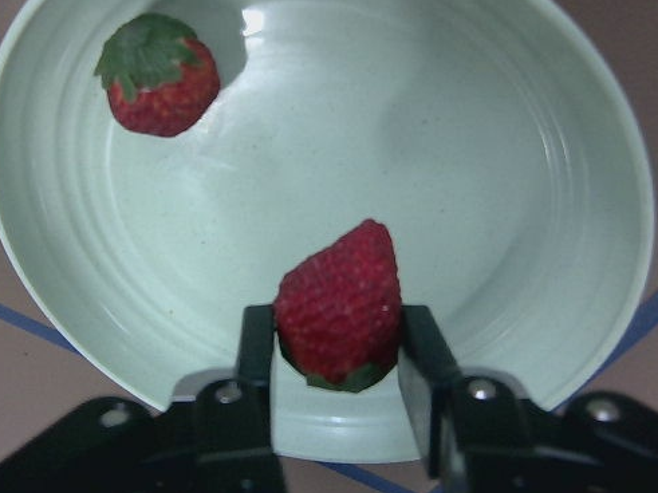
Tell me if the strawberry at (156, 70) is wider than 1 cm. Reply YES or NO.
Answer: YES
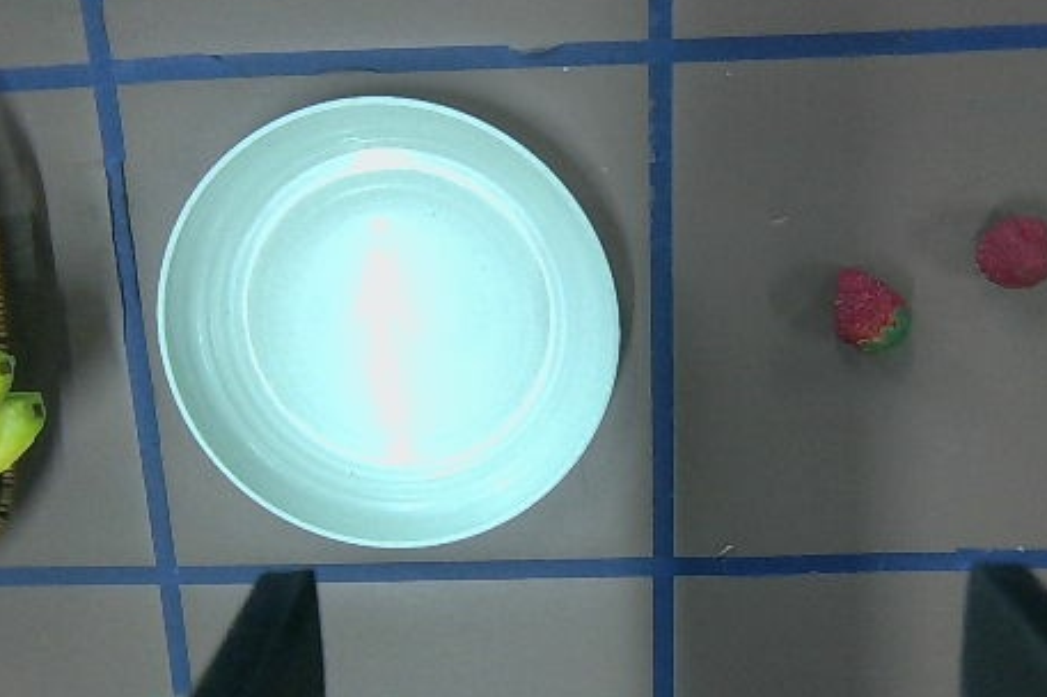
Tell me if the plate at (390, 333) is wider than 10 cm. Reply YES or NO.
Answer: YES
